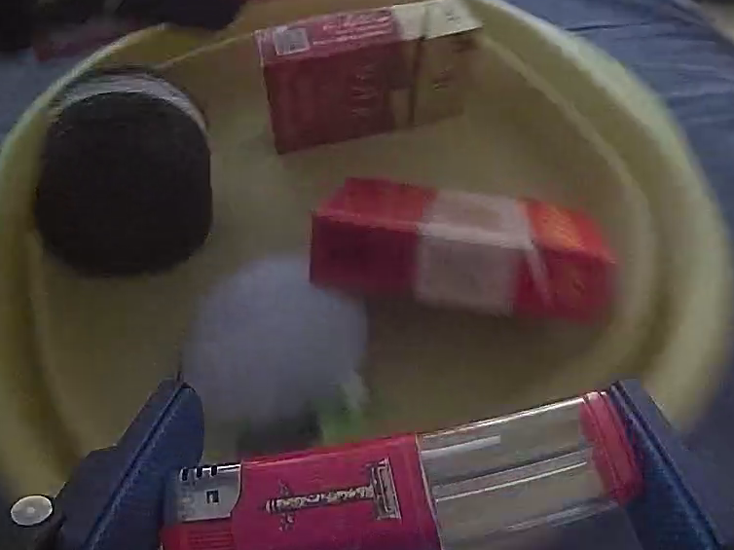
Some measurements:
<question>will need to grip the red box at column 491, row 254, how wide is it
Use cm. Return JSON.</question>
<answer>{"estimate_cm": 4.3}</answer>
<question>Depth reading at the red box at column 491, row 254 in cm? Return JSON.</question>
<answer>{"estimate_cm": 20.8}</answer>
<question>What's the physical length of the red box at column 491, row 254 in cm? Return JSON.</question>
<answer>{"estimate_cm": 11.1}</answer>
